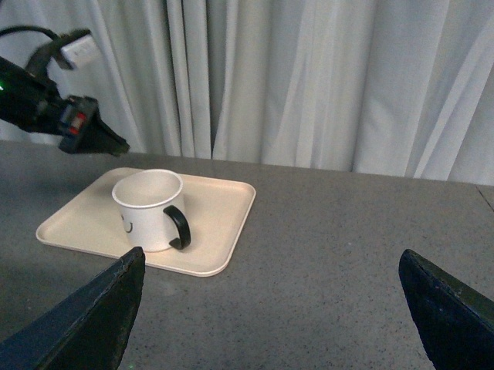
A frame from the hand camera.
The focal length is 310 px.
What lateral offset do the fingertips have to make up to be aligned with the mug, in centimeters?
16.3 cm to the left
